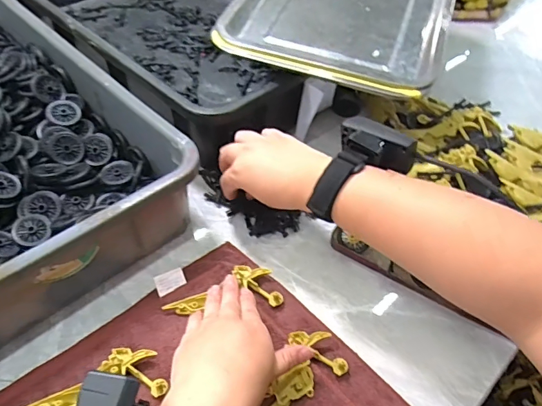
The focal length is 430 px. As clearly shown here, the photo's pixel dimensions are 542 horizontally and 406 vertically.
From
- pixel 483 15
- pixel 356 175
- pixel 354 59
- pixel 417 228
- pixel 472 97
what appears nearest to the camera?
pixel 417 228

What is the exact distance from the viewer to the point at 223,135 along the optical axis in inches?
20.73

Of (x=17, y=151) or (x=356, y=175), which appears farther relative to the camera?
(x=17, y=151)

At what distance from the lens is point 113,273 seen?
430 mm

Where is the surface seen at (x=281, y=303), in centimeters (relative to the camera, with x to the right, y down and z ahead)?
(1.1, 10.1, 41.6)

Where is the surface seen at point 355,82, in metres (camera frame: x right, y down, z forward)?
(0.094, -0.130, 0.490)

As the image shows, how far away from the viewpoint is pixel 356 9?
601 millimetres

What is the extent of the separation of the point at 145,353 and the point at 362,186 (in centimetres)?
23.5

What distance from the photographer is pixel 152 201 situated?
1.335ft

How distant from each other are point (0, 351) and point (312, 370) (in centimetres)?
28.0

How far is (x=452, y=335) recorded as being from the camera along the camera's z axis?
408 millimetres

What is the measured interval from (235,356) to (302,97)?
361mm

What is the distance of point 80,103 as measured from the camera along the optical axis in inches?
21.96

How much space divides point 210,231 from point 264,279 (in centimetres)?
8.6

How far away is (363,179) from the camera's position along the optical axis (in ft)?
1.175

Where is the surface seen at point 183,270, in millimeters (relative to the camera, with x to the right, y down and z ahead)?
(-88, 70, 434)

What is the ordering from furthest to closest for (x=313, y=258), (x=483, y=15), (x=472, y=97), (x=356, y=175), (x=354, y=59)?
(x=483, y=15) → (x=472, y=97) → (x=354, y=59) → (x=313, y=258) → (x=356, y=175)

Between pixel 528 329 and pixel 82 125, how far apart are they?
20.05 inches

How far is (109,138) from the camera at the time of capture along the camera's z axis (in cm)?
53.0

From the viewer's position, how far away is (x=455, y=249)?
0.995ft

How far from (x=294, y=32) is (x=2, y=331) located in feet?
1.502

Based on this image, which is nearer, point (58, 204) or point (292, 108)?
point (58, 204)

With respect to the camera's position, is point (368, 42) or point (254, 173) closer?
point (254, 173)
